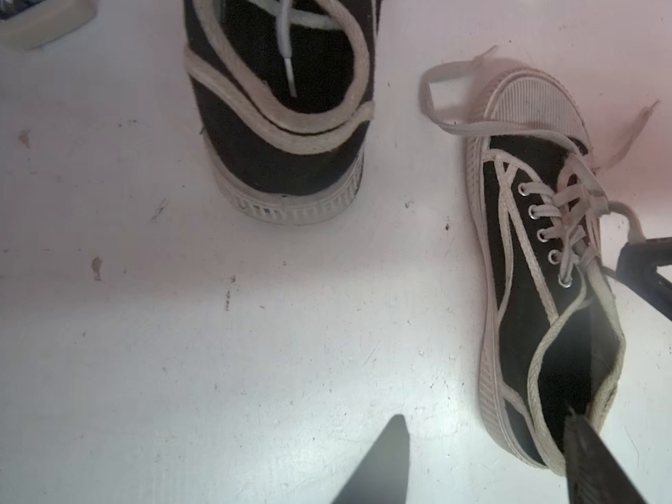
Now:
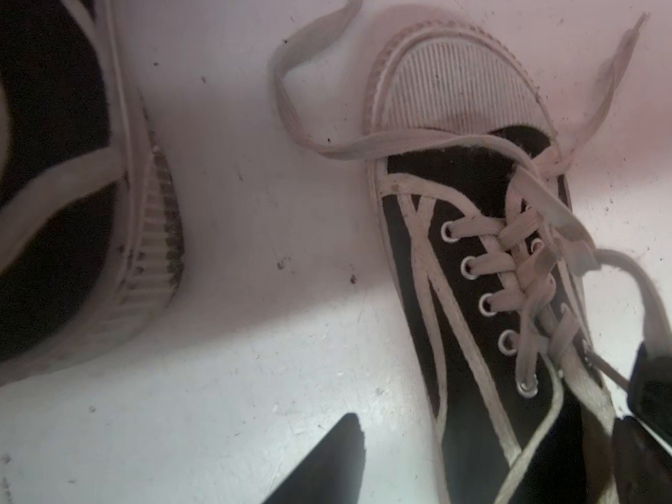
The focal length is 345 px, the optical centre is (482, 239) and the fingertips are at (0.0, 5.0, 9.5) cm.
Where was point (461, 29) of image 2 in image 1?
[543, 75]
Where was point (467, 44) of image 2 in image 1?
[545, 83]
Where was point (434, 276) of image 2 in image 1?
[512, 211]
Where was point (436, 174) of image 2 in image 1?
[518, 154]
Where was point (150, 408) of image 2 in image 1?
[315, 274]
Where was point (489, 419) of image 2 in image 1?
[538, 297]
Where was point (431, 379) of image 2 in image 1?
[500, 277]
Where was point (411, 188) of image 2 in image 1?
[504, 158]
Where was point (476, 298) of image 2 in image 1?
[535, 231]
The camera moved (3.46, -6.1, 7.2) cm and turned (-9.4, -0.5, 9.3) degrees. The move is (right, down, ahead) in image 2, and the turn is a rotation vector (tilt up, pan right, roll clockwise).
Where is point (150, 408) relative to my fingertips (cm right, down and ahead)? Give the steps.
Match in image 1: (315, 274)
Lens distortion: small
Without the rotation = (315, 274) rotated by (9.4, 0.5, -9.3) degrees = (323, 243)
Parallax in x = 323 - 150 = 173 px
Pixels from centre = 323 - 482 = -159 px
Depth = (focal length × move right - pixels from centre × move ahead) / parallax = (345 × 3.46 - (-159) × 7.2) / 173 = (1193.7 - (-1144.8)) / 173 = 2338.5 / 173 = 13.5 cm
Right of the camera ≈ -13.0 cm
Down from the camera ≈ 6.2 cm
Offset = (right, down, depth) - fingertips = (-13.0, 6.2, 13.5) - (0.0, 5.0, 9.5) = (-13.0, 1.2, 4.0) cm
Is that point where the fingertips would close? no
